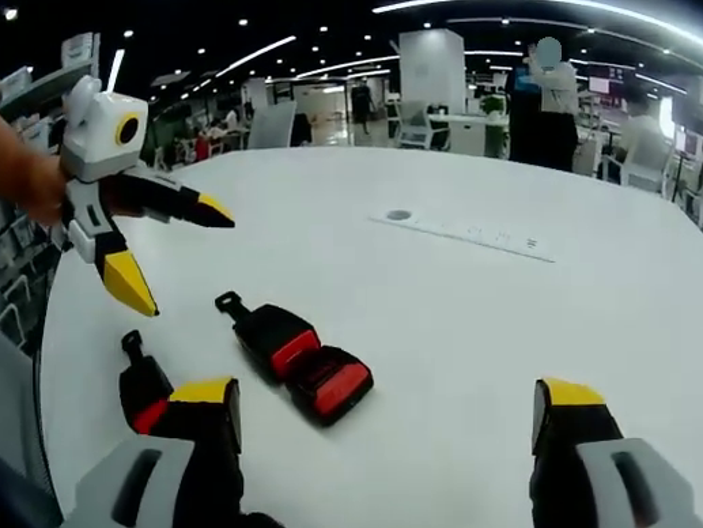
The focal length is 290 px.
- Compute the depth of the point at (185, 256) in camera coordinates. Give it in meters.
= 0.430
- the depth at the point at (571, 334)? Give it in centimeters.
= 20.9
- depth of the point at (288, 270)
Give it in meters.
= 0.361
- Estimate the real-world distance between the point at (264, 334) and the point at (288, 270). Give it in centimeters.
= 15.0
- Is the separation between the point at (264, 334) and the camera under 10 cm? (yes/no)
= No
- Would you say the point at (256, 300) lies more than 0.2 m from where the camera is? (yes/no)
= Yes
